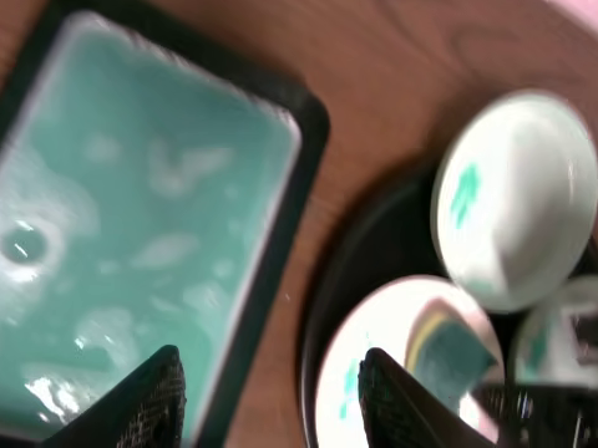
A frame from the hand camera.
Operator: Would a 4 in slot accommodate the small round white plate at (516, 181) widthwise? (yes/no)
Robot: No.
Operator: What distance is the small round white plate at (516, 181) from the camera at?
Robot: Around 361 mm.
